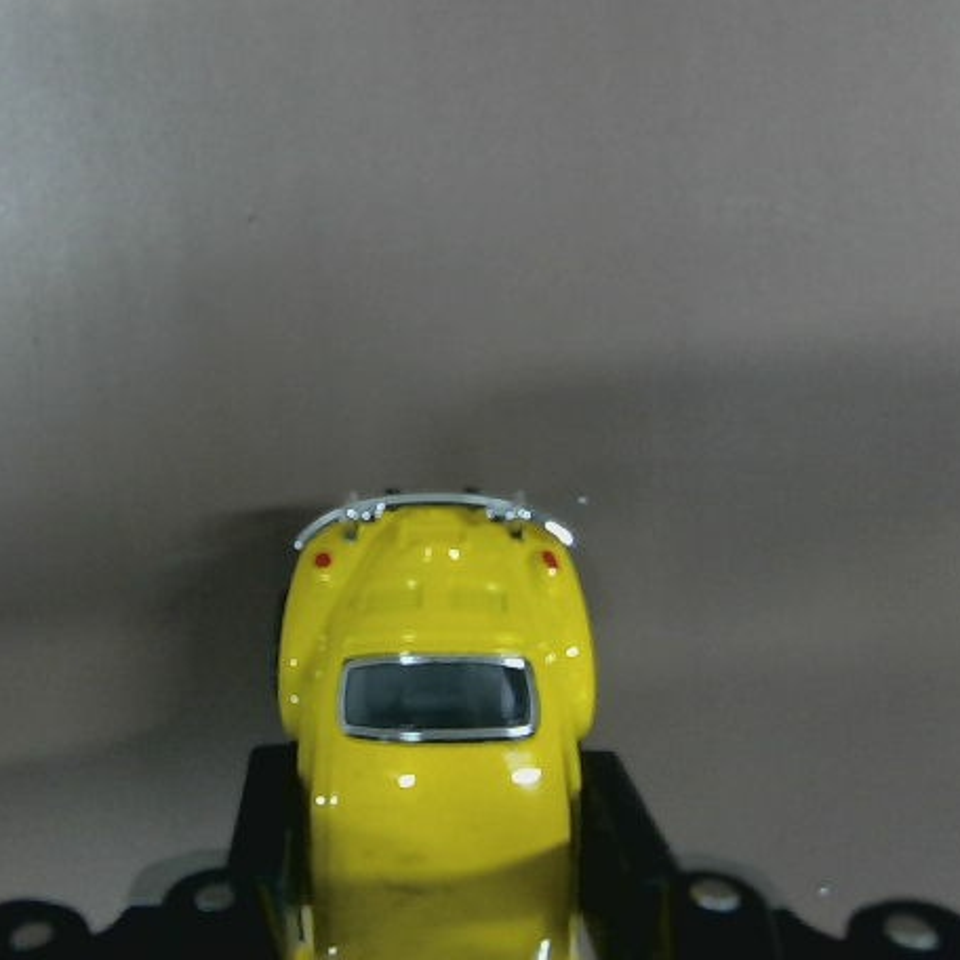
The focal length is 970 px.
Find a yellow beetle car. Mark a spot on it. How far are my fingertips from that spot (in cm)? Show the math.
Where the fingertips would meet: pixel (430, 807), depth ≈ 16.0 cm
Yellow beetle car: pixel (436, 645), depth ≈ 13.1 cm
Forward = object depth - fingertip depth = 13.1 - 16.0 = -2.9 cm
Right of the fingertips ≈ -0.1 cm
Down from the fingertips ≈ -3.3 cm
Distance = √(forward² + right² + down²) = √((-2.9)² + (-0.1)² + (-3.3)²) = 4.4 cm
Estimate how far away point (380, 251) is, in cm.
16.3
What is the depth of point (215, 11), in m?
0.157
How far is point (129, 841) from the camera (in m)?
0.186
